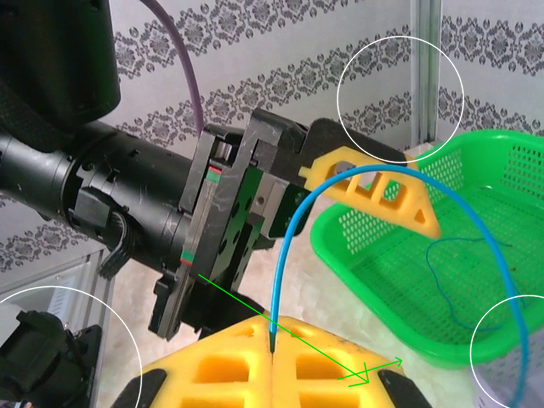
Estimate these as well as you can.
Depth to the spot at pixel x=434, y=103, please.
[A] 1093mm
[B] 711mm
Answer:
B
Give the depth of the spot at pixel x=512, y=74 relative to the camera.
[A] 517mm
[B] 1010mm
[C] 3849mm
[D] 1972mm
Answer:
A
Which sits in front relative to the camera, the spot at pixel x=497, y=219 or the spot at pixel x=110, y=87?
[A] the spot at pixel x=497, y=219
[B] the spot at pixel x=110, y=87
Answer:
B
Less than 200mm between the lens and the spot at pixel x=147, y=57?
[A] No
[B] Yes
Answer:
A
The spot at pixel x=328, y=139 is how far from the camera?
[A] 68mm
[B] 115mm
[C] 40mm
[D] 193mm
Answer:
B
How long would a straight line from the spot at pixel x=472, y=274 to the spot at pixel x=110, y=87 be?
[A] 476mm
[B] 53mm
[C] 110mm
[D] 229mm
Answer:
A
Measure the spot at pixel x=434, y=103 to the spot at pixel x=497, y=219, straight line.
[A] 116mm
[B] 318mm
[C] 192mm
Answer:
B
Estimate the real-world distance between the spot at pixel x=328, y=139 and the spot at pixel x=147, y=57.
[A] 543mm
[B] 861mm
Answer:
A
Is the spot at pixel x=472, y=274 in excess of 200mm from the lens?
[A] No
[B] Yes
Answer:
B
